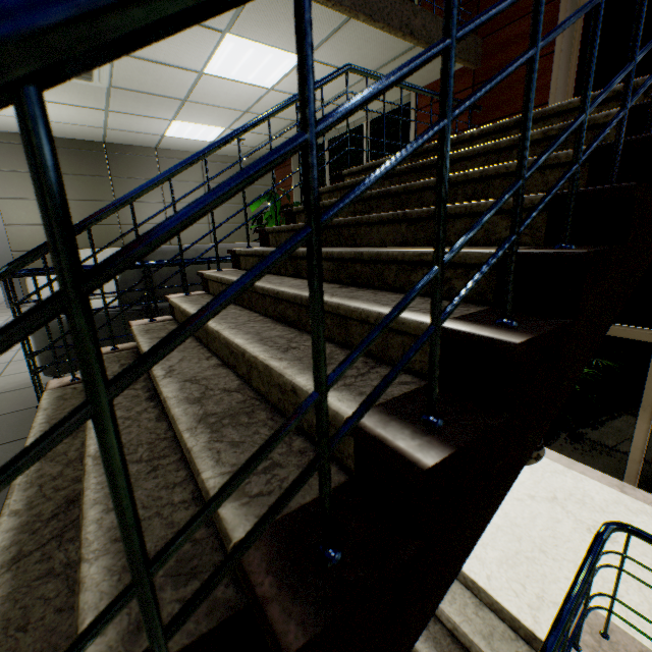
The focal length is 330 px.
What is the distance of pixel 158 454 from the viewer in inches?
48.0

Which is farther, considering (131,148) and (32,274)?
(131,148)

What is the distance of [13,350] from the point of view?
3.77 m

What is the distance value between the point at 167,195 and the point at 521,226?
8722 millimetres

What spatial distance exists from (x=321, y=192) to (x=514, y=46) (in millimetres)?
3213

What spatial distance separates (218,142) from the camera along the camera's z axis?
2.62 meters

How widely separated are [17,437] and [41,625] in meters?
1.66

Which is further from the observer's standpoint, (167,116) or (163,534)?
(167,116)

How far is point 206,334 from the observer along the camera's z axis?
1859 millimetres

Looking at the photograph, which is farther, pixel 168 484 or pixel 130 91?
pixel 130 91

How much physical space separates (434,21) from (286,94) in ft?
7.45

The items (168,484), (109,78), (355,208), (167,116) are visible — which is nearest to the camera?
(168,484)

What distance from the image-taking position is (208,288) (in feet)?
9.02

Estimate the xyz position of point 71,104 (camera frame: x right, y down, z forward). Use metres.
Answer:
(-3.96, -3.45, 5.08)

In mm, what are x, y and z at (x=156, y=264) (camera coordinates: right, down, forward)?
(-1453, -528, 2793)

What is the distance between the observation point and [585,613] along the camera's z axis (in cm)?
222

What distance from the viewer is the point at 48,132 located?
0.29 metres

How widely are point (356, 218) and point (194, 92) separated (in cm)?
462

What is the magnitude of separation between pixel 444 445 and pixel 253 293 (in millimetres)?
1517

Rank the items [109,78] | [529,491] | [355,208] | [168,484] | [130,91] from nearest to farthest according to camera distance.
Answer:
[168,484] → [355,208] → [529,491] → [109,78] → [130,91]

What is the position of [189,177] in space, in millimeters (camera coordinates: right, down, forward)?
(-3347, -3648, 8023)

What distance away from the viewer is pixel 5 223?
636 centimetres

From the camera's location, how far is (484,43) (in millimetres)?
4176
